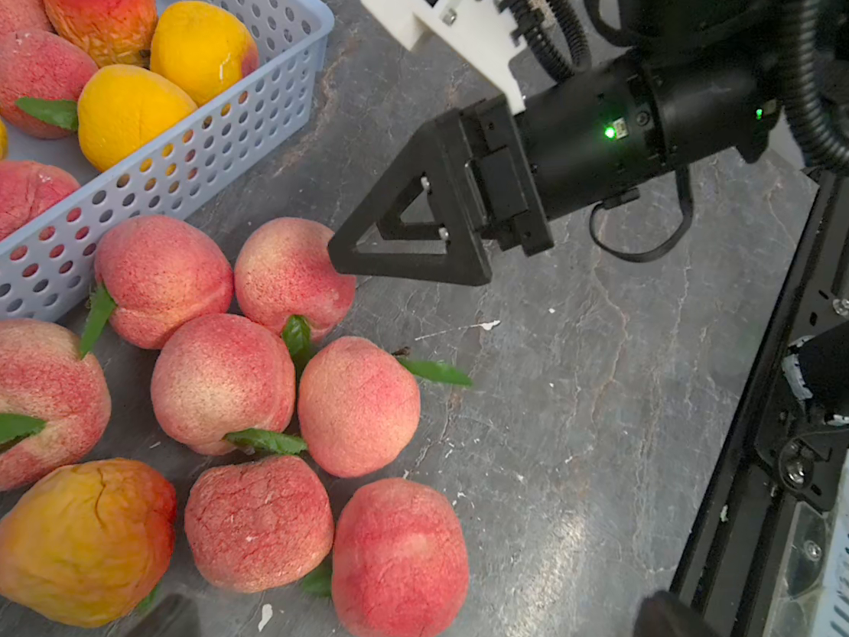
An arm moving in from the image's left side grabs the first object it reaches horizontally. Which is it, the orange-yellow peach at (81, 544) or the pink peach at (224, 365)?
=> the orange-yellow peach
If the pink peach at (224, 365) got shoved toward the orange-yellow peach at (81, 544), would it move to the right from the camera's view?
=> no
